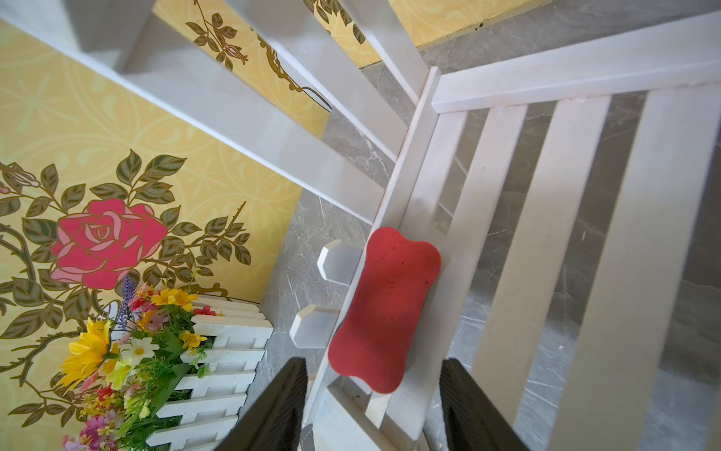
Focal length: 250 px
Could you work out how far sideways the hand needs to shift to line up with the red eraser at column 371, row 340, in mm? right 1 millimeter
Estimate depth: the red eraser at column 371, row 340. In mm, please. about 123 millimeters
